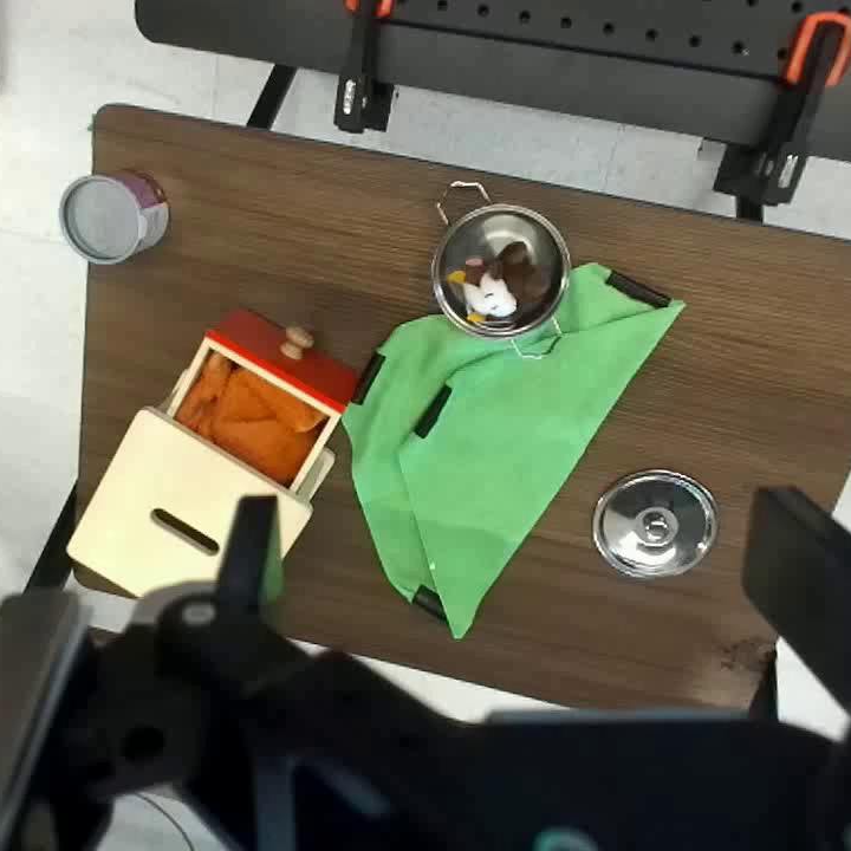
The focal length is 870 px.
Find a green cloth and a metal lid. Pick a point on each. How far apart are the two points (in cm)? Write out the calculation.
Green cloth: at (489, 439), depth ≈ 70.2 cm
Metal lid: at (655, 523), depth ≈ 70.5 cm
Gap in the image plane ≈ 15.1 cm
Depth gap = 70.5 − 70.2 = 0.3 cm
Straight-line distance = √(gap in the image plane² + depth gap²) = √(15.1² + 0.3²) = 15.1 cm
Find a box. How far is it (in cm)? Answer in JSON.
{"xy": [153, 491], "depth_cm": 66.6}
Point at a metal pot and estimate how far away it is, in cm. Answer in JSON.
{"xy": [501, 271], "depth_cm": 62.2}
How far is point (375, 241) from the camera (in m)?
0.678
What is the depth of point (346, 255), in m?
0.687
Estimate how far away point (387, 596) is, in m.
0.781
